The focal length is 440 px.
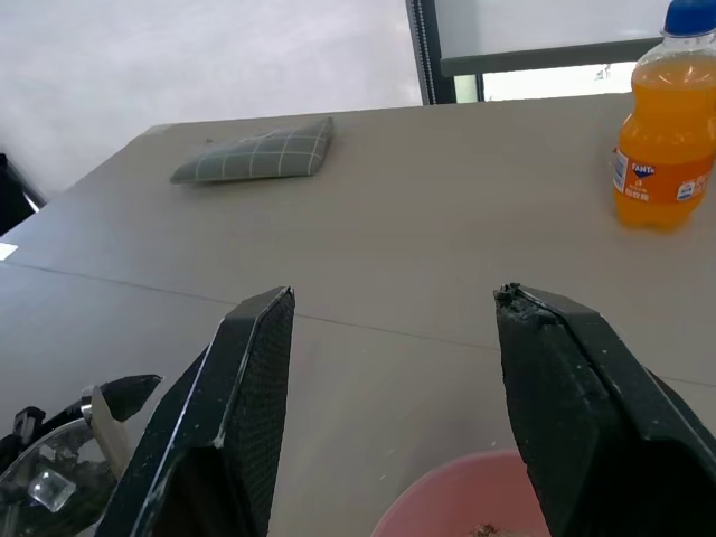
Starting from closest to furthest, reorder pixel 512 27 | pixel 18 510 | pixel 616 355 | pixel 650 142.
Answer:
1. pixel 616 355
2. pixel 18 510
3. pixel 650 142
4. pixel 512 27

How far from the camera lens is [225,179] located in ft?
1.906

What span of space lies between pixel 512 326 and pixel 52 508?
0.792 ft

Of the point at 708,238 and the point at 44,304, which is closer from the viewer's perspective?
the point at 708,238

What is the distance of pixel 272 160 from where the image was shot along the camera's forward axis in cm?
55.2

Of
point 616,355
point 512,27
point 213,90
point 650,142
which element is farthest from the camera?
point 213,90

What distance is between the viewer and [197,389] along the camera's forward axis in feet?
0.208

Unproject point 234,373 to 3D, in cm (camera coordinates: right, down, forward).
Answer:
(-1.7, 1.5, 6.5)

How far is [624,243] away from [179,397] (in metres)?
0.373

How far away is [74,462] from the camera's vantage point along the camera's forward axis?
0.720 ft

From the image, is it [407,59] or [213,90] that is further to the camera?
[213,90]

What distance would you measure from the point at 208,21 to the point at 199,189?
1.543ft

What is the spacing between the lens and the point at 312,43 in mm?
819

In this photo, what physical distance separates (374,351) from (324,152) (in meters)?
0.326

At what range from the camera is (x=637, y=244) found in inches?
13.47

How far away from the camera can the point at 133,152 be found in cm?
80.3

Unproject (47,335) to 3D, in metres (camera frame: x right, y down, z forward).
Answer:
(-0.319, 0.070, 0.455)

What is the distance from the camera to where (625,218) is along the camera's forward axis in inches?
14.08

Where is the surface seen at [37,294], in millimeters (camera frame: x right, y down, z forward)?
(-381, 33, 526)

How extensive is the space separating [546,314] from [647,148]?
1.002ft

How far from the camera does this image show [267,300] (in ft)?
0.285

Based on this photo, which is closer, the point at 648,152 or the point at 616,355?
the point at 616,355

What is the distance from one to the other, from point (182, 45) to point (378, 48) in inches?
17.47
